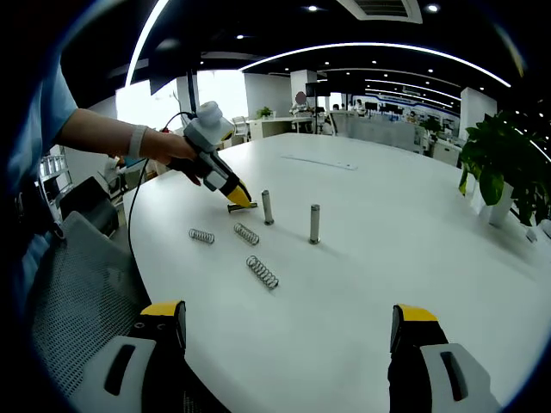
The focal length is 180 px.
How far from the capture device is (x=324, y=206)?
13.63 inches

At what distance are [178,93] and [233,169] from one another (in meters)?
3.980

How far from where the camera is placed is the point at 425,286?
0.169m

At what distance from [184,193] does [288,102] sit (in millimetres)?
5448

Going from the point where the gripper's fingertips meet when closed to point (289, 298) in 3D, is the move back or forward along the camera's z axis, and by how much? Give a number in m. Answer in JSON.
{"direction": "forward", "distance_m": 0.064}

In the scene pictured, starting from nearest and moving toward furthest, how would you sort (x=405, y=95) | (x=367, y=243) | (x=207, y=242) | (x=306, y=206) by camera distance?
1. (x=367, y=243)
2. (x=207, y=242)
3. (x=306, y=206)
4. (x=405, y=95)

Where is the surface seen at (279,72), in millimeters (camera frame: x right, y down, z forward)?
(-120, -4226, 4033)

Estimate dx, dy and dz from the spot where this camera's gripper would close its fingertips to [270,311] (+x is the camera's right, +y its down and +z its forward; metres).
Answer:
(-0.018, 0.036, 0.051)

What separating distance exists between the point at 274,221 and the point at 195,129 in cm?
20.4

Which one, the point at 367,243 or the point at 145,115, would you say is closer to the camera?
the point at 367,243

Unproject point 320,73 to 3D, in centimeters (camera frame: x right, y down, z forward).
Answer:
(105.0, -410.9, 387.7)

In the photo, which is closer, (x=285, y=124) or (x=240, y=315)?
(x=240, y=315)

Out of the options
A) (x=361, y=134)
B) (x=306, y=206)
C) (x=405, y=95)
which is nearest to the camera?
(x=306, y=206)

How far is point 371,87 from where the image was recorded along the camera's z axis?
421.0 centimetres

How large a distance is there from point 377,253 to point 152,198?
0.606 m

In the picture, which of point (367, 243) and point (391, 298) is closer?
point (391, 298)

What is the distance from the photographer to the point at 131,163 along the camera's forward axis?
1.626m

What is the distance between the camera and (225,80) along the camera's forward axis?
3.378 meters

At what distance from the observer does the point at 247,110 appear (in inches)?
162.47

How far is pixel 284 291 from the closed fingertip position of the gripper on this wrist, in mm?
75

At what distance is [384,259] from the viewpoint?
0.220 meters

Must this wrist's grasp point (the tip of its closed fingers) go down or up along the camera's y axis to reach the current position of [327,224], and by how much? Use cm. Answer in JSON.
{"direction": "up", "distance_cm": 5.3}

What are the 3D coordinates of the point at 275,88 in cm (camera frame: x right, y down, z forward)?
(-24.2, -375.1, 426.4)

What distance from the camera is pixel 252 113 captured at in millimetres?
4231

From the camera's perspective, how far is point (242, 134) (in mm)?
3739

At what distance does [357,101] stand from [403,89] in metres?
1.882

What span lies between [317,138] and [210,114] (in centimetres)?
86.7
